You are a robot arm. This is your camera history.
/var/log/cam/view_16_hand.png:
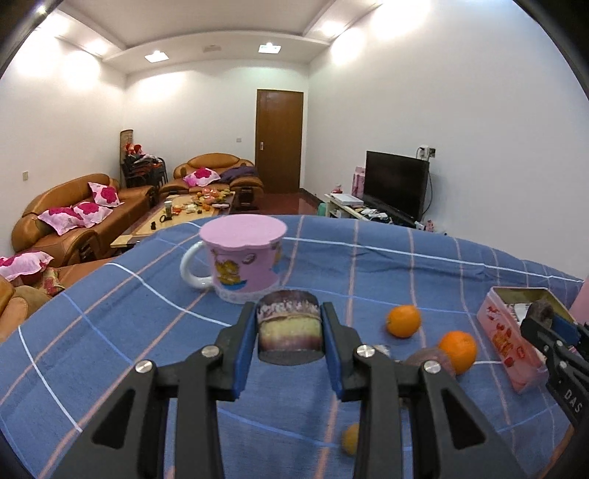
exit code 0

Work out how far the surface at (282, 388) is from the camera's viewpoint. 0.16 metres
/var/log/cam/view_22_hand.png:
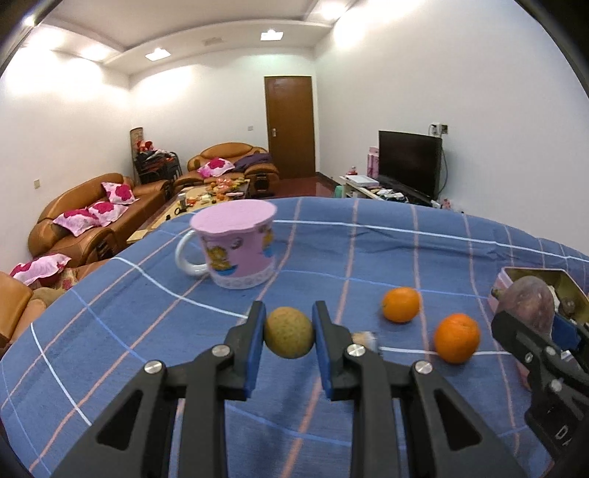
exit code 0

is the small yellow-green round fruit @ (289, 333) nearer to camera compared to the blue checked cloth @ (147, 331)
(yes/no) yes
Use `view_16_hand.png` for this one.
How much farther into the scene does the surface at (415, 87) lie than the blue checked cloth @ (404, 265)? 0.97 metres
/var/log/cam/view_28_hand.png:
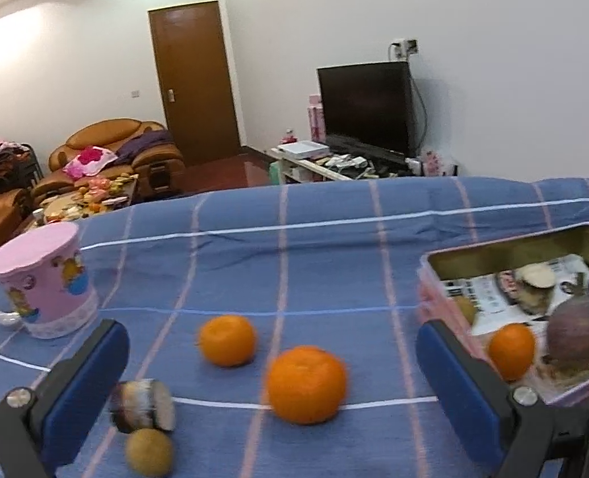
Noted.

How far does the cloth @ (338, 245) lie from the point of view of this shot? 0.31 metres
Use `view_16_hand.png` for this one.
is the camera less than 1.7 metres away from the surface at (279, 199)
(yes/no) no
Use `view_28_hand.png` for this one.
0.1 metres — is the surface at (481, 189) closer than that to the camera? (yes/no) no
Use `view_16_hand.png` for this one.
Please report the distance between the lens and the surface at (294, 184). 4.41 metres
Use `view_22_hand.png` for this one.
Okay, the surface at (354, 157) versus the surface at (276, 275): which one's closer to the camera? the surface at (276, 275)
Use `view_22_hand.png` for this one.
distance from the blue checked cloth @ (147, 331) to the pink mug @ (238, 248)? 0.13 metres
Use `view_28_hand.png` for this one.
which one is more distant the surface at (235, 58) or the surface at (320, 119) the surface at (235, 58)
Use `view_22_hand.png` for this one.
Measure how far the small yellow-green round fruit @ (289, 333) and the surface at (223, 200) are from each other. 1.77 metres
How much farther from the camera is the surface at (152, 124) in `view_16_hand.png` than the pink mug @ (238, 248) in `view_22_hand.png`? 2.91 metres
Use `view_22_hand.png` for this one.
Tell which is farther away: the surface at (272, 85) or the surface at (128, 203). the surface at (272, 85)
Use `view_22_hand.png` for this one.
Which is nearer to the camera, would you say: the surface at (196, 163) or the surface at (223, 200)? the surface at (223, 200)
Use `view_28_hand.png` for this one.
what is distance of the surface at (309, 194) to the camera 0.35 metres
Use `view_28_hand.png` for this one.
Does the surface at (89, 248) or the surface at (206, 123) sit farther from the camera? the surface at (206, 123)
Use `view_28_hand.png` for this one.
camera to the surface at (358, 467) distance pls 0.15 metres
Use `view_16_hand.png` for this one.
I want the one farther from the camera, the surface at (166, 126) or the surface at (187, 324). the surface at (166, 126)
